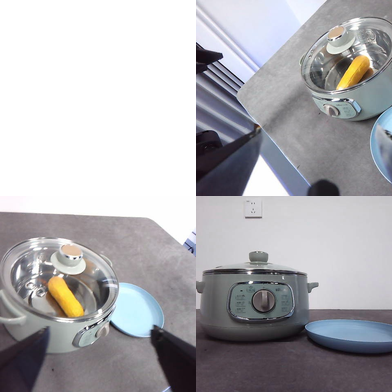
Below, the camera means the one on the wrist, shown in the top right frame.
For the lid seen at (350, 53), what's the left/right correction for the gripper? 8.5 cm right
Looking at the image, does the corn seen at (352, 72) sit to the right of the end effector? Yes
Identify whether the steamer seen at (358, 98) is left or right of the gripper in the image. Right
fingertips to the lid seen at (350, 53), forward component along the gripper's axis only? 41.7 cm
